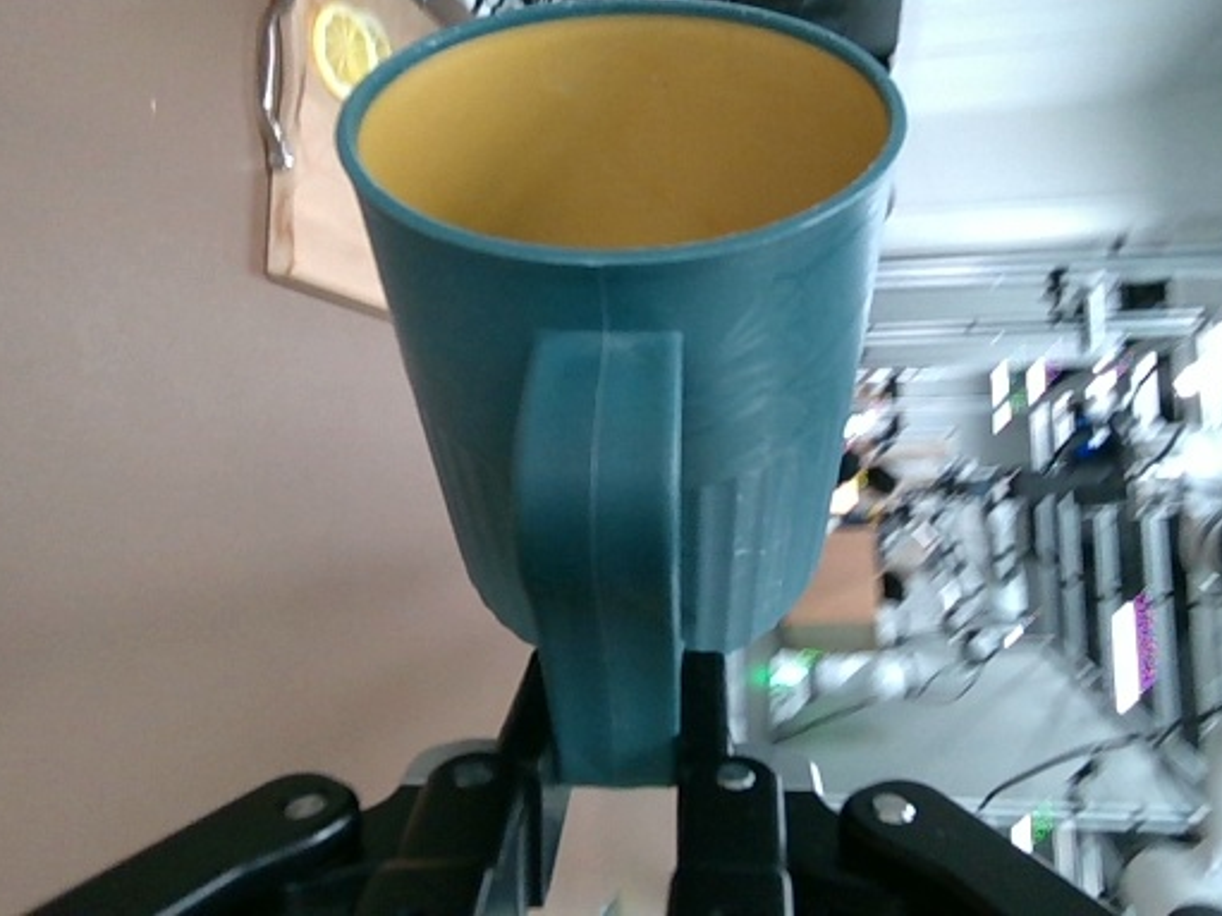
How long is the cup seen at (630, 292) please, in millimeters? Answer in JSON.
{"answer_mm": 105}
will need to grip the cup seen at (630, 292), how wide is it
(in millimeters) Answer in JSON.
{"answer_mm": 60}
